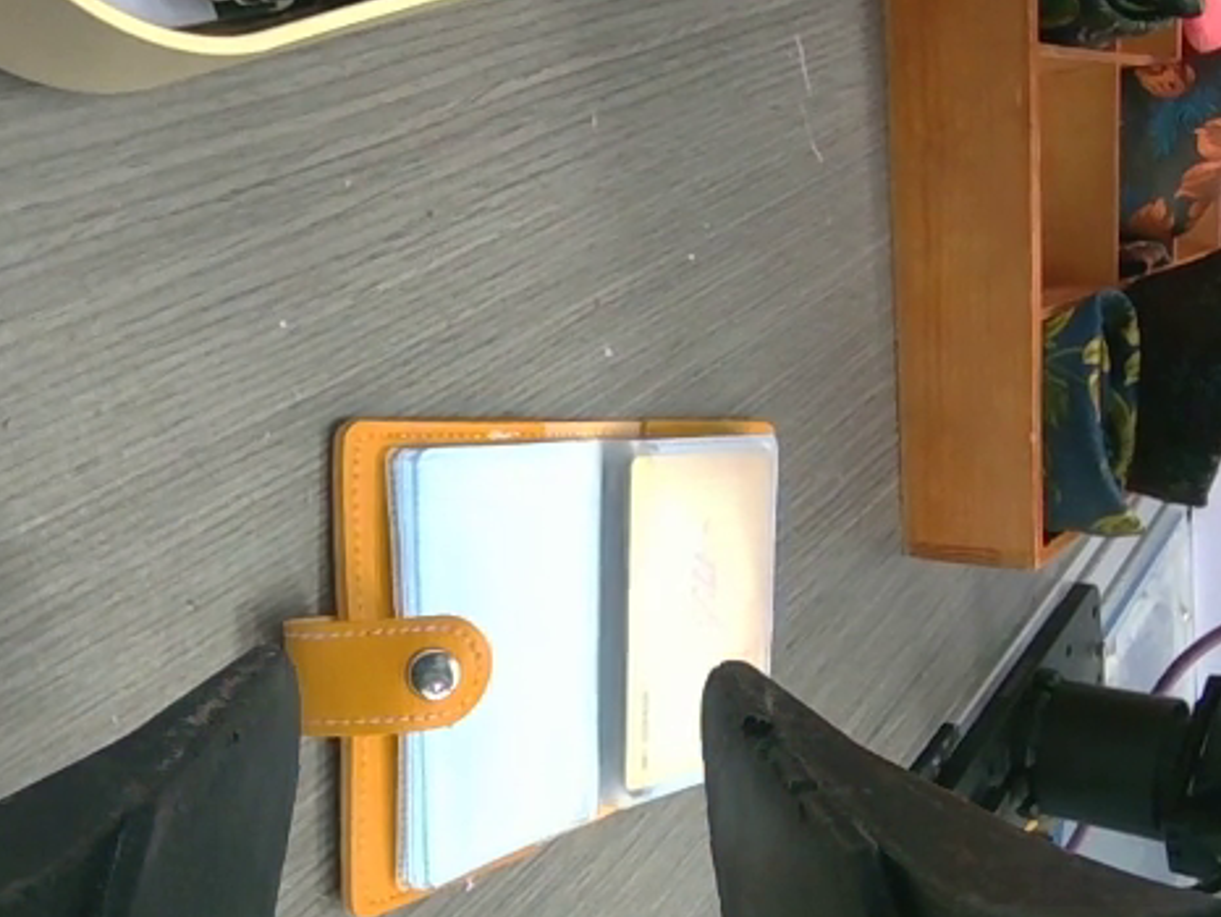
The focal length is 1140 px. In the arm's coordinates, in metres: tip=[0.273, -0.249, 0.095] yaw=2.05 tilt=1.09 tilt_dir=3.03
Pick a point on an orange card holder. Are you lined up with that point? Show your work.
Orange card holder: pixel (355, 651)
Where the gripper would land if lowered vertically: (173, 617)
Gap right in the picture ≈ 0.026 m
Gap up in the picture ≈ -0.007 m
Picture right, in the arm's axes = (cos(yaw), sin(yaw)) = (cos(2.05), sin(2.05)) = (-0.461, 0.887)
Picture up, in the arm's axes = (-sin(yaw), cos(yaw)) = (-0.887, -0.461)
Move = gap right × picture right + gap up × picture up = 0.026 × (-0.461, 0.887) + (-0.007) × (-0.887, -0.461) = (-0.006, 0.026) m
Goal = tip + move = (0.273, -0.249) + (-0.006, 0.026) = (0.267, -0.223) m
Length of the move = √((-0.006)² + 0.026²) = 0.027 m
Lined up (within 0.02 m)? 0.027 ≥ 0.02, so no
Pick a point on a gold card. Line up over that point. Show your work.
Gold card: pixel (703, 480)
Where the gripper would land if lowered vertically: (173, 617)
Gap right in the picture ≈ 0.142 m
Gap up in the picture ≈ 0.024 m
Picture right, in the arm's axes = (cos(yaw), sin(yaw)) = (cos(2.05), sin(2.05)) = (-0.461, 0.887)
Picture up, in the arm's axes = (-sin(yaw), cos(yaw)) = (-0.887, -0.461)
Move = gap right × picture right + gap up × picture up = 0.142 × (-0.461, 0.887) + 0.024 × (-0.887, -0.461) = (-0.087, 0.115) m
Goal = tip + move = (0.273, -0.249) + (-0.087, 0.115) = (0.186, -0.134) m
Length of the move = √((-0.087)² + 0.115²) = 0.144 m
Lined up before moving (within 0.02 m)? 0.144 ≥ 0.02, so no
